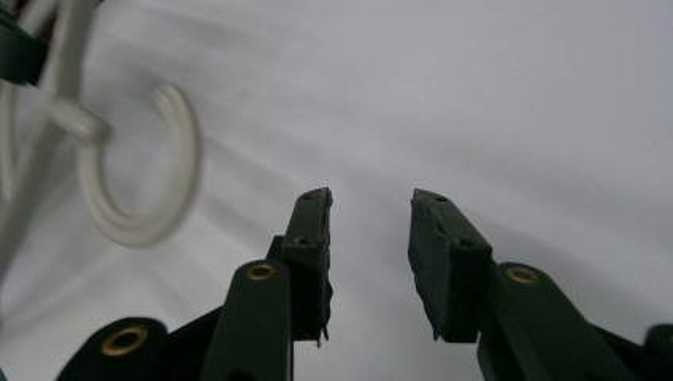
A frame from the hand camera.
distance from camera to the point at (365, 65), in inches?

8.0 in or so.

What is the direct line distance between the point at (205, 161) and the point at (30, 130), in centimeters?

Looks like 19.2 cm.

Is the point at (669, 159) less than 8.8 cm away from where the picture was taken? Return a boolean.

False

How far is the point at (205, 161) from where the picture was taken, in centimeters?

I'd estimate 21.0 cm.

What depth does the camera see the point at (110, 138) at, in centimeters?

Roughly 24.9 cm.

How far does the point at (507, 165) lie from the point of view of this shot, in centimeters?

That's 15.3 cm.

